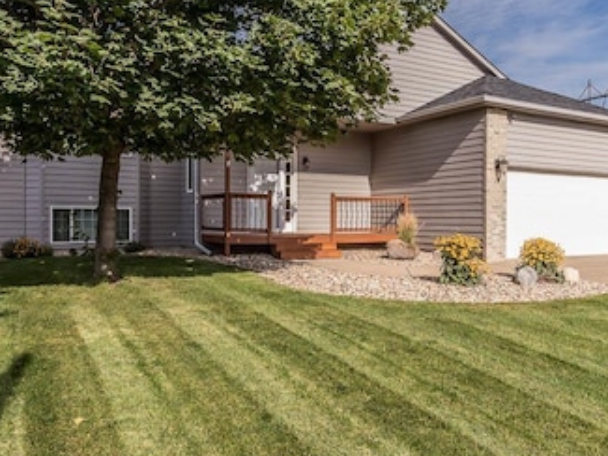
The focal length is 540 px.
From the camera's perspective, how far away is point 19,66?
5952mm

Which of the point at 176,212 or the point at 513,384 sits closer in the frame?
the point at 513,384

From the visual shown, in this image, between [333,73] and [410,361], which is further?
[333,73]

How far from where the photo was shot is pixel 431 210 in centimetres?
1310

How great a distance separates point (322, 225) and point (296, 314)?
854cm

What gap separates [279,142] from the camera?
8.29 m

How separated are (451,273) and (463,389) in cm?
440

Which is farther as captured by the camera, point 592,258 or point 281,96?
point 592,258

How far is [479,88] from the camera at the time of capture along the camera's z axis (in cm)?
1303

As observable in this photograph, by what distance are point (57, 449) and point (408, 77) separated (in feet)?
45.0

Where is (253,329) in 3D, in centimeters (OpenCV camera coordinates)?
(-50, 107, 587)

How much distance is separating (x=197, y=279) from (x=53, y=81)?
12.1 feet

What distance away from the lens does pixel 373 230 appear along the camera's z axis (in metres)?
13.9

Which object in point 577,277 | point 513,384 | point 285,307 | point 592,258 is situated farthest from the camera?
point 592,258

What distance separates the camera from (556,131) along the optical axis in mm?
12486

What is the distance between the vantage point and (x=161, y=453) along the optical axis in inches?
129

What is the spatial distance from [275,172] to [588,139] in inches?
319

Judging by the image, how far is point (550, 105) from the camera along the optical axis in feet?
40.5

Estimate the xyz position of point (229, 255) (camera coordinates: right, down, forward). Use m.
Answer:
(-1.53, 0.58, 11.99)

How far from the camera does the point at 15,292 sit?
24.8 ft

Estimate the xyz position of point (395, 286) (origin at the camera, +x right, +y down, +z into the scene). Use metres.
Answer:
(1.43, 0.89, 8.15)

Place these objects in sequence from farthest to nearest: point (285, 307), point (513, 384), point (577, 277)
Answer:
point (577, 277), point (285, 307), point (513, 384)

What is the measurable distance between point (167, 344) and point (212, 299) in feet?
6.20
